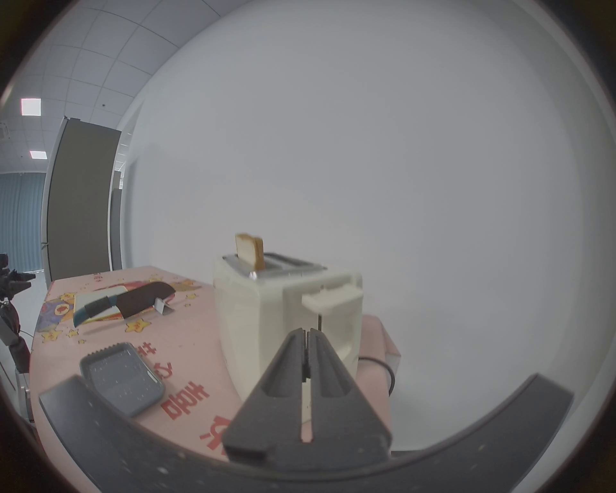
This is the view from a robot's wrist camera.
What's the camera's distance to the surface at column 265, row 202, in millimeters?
456 mm

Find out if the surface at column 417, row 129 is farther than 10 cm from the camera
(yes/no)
Yes

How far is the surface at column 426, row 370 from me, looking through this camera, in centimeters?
32.1 cm

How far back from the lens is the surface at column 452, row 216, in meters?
0.303 m

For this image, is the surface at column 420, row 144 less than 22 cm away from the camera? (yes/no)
No

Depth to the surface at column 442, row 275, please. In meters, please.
0.318 m

